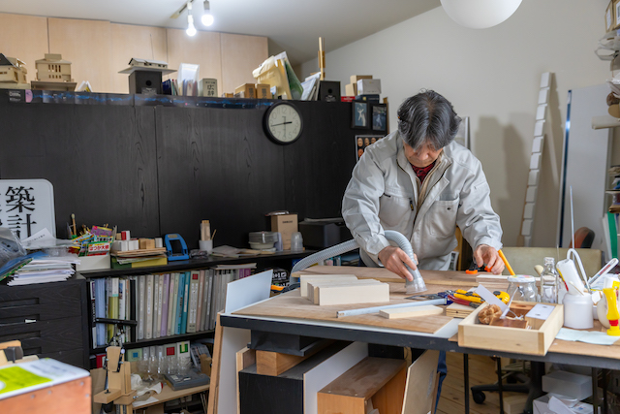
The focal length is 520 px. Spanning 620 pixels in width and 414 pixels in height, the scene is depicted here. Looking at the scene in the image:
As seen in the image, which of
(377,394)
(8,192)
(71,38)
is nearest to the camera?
(377,394)

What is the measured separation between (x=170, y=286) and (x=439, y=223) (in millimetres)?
1552

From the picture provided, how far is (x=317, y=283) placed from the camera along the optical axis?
1.69m

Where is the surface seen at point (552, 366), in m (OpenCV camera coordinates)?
(1.36, 0.89, 2.90)

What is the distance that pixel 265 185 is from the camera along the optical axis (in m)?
3.59

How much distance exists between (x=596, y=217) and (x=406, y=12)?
2857 mm

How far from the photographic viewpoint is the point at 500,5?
233cm

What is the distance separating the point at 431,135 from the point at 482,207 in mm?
479

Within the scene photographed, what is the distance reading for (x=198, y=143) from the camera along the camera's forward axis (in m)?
3.35

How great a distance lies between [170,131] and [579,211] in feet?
9.39

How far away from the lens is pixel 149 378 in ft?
9.25

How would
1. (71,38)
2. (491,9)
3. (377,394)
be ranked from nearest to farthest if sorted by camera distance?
(377,394), (491,9), (71,38)

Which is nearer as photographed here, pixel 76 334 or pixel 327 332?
pixel 327 332

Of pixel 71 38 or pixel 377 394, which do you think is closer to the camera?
pixel 377 394

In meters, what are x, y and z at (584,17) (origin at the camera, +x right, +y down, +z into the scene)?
(1.99, -1.37, 3.77)

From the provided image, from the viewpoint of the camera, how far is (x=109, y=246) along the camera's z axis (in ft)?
9.53

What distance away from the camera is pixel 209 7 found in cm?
497

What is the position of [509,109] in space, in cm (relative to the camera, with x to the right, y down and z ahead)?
(170, -84, 443)

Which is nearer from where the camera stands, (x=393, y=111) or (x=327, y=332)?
(x=327, y=332)

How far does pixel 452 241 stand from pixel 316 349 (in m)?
1.05

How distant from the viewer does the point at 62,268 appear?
8.04ft

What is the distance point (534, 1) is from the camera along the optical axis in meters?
4.15

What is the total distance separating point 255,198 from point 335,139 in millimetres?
769
